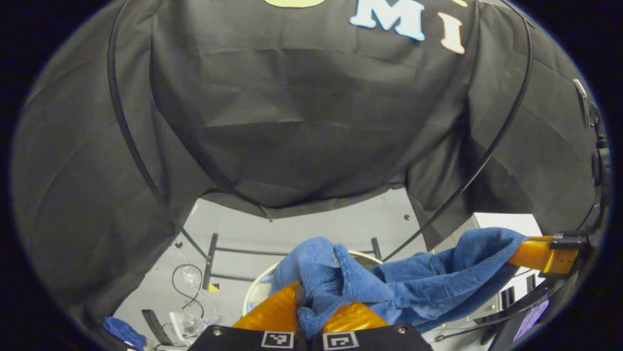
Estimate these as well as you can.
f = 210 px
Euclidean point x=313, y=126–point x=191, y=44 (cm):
72
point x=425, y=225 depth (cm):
68
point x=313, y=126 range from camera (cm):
91
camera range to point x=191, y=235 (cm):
97
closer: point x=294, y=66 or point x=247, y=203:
point x=294, y=66
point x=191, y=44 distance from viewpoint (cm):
55
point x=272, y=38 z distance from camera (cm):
61
